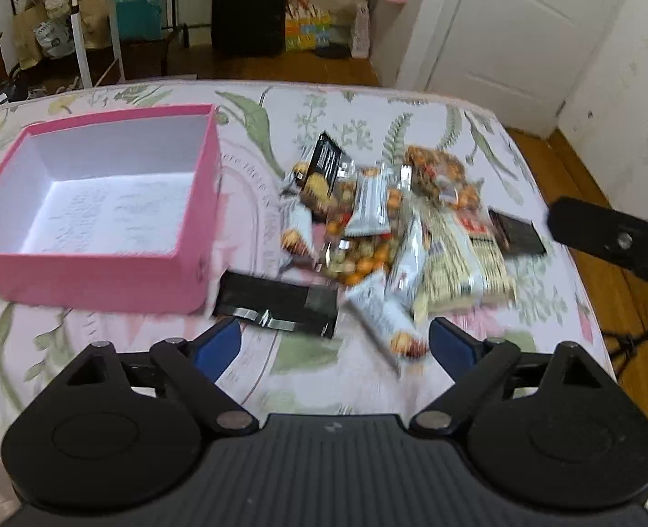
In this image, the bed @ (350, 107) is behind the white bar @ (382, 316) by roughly 23.5 cm.
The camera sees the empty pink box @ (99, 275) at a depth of 24.4 cm.
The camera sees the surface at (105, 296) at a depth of 27.5 cm.
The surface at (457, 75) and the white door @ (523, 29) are 39.9 cm apart.
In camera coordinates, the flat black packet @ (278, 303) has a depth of 32.1 cm.
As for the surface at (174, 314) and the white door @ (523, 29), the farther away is the white door @ (523, 29).
